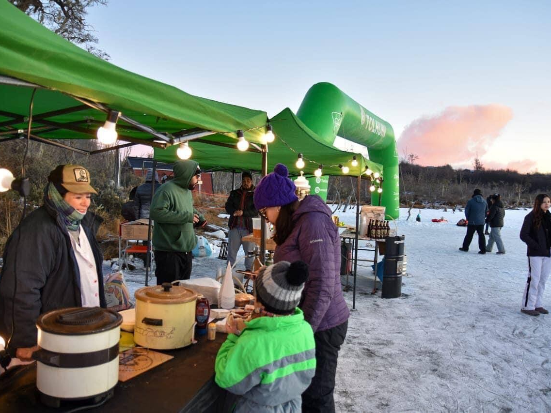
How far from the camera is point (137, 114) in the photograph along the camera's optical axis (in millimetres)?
2995

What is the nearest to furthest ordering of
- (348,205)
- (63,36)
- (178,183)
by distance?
(178,183)
(63,36)
(348,205)

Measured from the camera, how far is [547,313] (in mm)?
5994

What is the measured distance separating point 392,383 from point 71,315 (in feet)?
10.5

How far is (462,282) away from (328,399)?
6.88m

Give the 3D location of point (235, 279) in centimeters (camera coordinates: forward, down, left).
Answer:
(355, 66, 37)

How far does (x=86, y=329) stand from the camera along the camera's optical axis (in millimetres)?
1336

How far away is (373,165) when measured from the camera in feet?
27.9

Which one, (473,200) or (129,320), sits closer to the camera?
(129,320)

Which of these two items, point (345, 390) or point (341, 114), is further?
point (341, 114)

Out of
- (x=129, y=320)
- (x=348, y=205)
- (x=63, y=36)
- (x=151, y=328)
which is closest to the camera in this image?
(x=151, y=328)

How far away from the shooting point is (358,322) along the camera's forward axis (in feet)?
17.8

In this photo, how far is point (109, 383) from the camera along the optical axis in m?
1.41

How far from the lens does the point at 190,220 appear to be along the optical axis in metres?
4.30

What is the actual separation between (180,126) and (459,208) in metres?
40.8

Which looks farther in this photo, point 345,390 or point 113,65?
point 345,390

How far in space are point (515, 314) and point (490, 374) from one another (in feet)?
8.27

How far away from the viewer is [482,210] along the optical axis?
12153mm

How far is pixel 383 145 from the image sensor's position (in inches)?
615

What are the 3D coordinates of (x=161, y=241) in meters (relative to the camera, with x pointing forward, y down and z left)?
(4.24, 0.38, 1.25)

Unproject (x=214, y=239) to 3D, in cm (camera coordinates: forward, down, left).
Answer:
(1246, 106, 196)

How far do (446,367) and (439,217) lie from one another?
87.2ft

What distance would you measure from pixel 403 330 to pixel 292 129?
310cm
